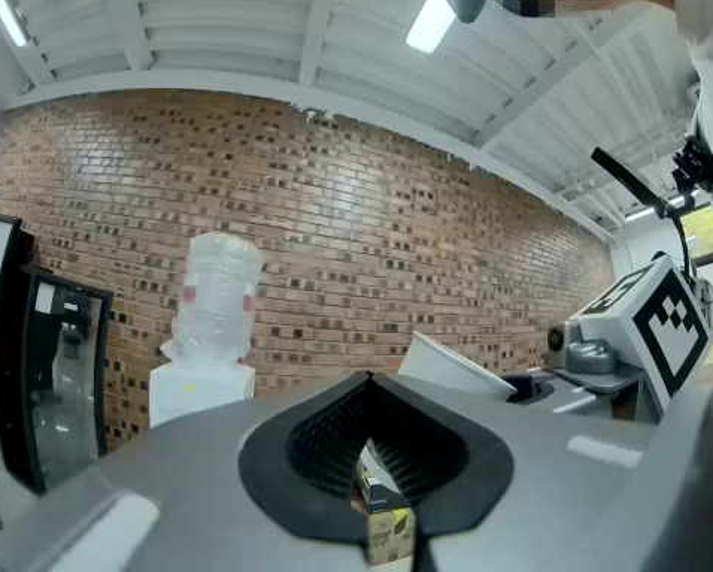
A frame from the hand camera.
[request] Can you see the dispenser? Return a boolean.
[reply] True
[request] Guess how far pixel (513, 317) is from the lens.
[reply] About 1.47 m.
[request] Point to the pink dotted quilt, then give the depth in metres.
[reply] Not visible.
